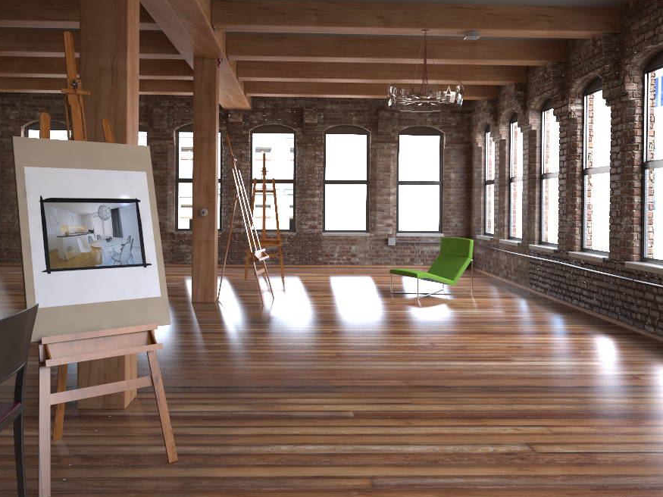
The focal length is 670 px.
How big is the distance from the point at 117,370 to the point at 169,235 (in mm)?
9360

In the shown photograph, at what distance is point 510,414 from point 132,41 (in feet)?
10.7

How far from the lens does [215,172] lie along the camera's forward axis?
841 centimetres

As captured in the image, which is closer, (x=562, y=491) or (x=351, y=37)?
(x=562, y=491)

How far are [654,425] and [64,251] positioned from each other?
339cm

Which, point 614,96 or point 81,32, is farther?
point 614,96

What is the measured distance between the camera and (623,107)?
713cm

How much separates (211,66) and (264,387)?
5.00 meters

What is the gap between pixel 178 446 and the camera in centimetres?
353

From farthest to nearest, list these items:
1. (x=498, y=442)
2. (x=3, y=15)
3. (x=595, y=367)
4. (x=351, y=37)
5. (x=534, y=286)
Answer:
(x=534, y=286) → (x=351, y=37) → (x=3, y=15) → (x=595, y=367) → (x=498, y=442)

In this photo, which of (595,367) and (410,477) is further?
(595,367)

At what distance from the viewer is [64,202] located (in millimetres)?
3177

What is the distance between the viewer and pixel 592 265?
7.94 meters

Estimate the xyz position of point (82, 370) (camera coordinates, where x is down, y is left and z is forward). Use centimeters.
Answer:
(74, 151, 410)

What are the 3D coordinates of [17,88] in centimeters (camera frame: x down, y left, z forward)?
(-268, 527, 1104)

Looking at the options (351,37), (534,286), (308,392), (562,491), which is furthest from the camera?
(534,286)

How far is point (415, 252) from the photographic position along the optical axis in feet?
44.3

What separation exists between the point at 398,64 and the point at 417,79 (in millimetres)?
3326

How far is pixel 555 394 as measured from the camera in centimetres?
459

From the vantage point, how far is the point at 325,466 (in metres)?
3.30

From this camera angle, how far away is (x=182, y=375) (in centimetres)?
495

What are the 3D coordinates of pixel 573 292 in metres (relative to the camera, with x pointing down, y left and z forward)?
(0.55, -3.03, 8.47)

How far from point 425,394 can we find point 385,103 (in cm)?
950
